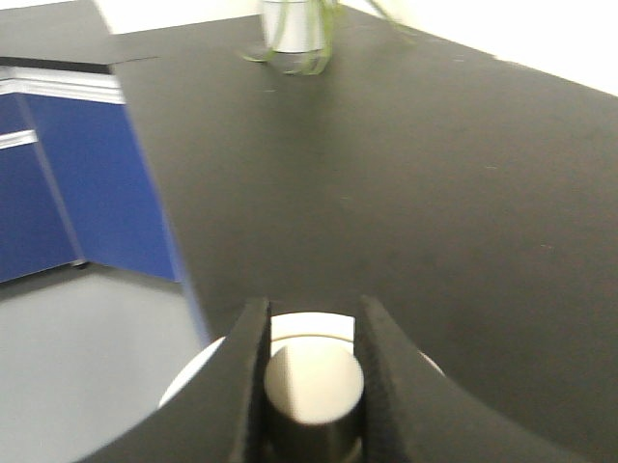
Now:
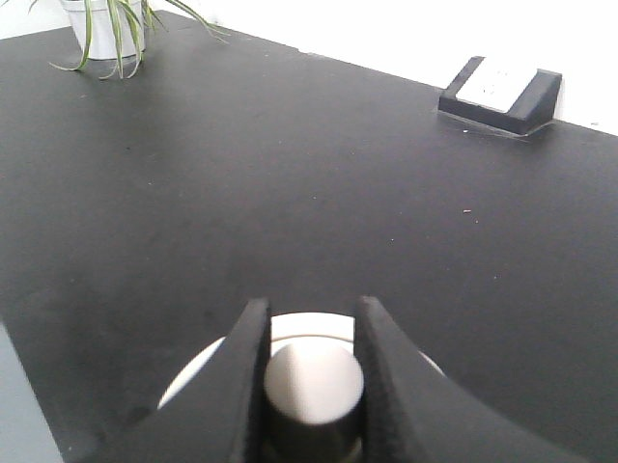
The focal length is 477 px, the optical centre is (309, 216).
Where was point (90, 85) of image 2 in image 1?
[273, 79]
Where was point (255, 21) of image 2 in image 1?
[447, 22]
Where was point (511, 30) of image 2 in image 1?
out of view
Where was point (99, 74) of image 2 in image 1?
[284, 68]
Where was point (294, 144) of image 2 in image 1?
[503, 172]
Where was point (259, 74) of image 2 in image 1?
[452, 82]
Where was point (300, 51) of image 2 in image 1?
[499, 59]
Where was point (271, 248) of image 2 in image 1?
[491, 308]
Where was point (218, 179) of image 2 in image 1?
[415, 205]
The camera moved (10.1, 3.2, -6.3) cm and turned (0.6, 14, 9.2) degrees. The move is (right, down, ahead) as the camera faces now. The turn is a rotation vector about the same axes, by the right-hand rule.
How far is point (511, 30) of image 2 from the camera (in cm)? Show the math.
In image 1: out of view, so can't triangulate
Estimated depth ≈ 72.6 cm
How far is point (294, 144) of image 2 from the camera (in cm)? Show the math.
In image 1: (503, 172)
Lens distortion: small
With the camera's turn undone = (503, 172) rotated by (-0.6, -14, -9.2) degrees = (369, 160)
Parallax in x = 369 - 294 = 75 px
Pixels from centre = 369 - 309 = 60 px
Depth = (focal length * move right - pixels from centre * move ahead) / parallax = (477 * 10.1 - 60 * (-6.3)) / 75 = (4817.7 - (-378)) / 75 = 5195.7 / 75 = 69.3 cm
